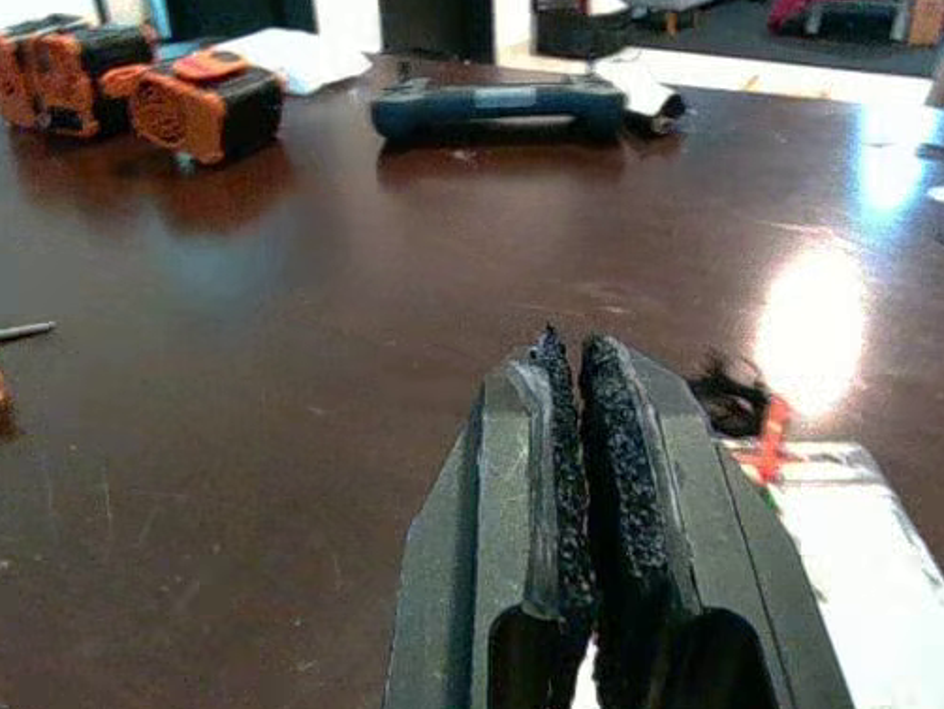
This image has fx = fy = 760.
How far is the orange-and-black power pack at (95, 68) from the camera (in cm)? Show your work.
Actual size ~ 8.2 cm
Edge pixels: (92, 28), (101, 133)
Apparent size = sqrt((101 - 92)**2 + (133 - 28)**2) = 105 px
Depth = focal length * actual size / apparent size = 760 * 8.2 / 105 = 59.4 cm
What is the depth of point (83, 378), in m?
0.33
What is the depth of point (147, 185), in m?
0.53
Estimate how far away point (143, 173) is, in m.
0.55
